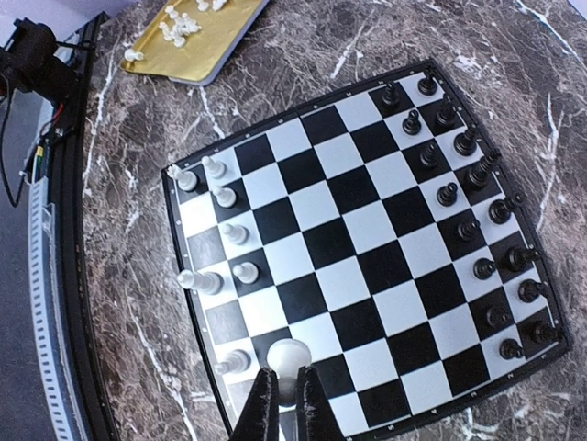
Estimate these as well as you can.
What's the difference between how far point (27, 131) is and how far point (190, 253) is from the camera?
16.4 cm
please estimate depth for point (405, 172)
22.7 cm
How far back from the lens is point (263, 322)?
22.7 cm
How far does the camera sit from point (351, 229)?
22.8 cm
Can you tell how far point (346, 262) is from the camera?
22.3 cm
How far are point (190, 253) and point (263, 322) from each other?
8.6 cm
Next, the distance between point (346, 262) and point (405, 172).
8.3 cm
